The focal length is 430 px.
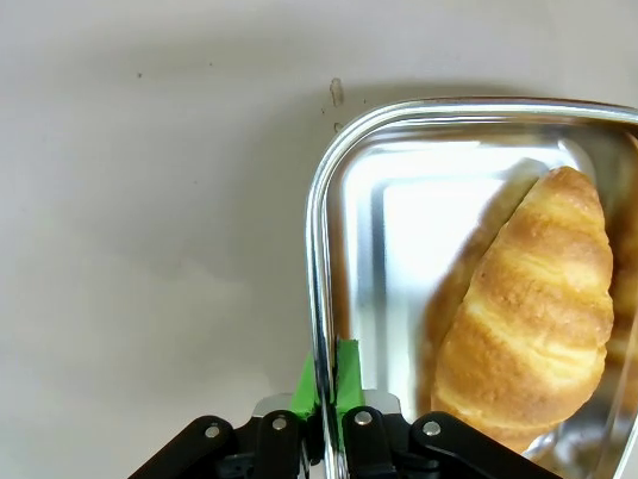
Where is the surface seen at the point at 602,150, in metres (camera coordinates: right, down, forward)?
(0.115, -0.037, 0.146)

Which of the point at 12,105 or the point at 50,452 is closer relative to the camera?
the point at 12,105

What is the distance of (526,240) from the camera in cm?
14.0

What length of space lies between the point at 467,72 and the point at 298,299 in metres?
0.110

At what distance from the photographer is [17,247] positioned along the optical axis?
0.150 metres

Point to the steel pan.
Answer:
(318, 225)

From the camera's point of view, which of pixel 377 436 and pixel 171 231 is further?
pixel 171 231

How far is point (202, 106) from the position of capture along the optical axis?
0.144 metres

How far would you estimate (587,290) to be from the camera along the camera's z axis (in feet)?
0.440

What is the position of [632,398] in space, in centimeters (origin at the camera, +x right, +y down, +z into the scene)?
(13.9, 6.9, 14.5)

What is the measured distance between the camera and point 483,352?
0.139 m

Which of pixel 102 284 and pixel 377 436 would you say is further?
pixel 102 284

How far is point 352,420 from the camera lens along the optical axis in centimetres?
10.3

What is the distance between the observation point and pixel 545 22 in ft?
0.471

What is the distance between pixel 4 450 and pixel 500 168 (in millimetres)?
295

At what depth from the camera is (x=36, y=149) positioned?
140 mm

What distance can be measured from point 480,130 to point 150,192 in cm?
12.4

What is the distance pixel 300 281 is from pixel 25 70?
0.139 m
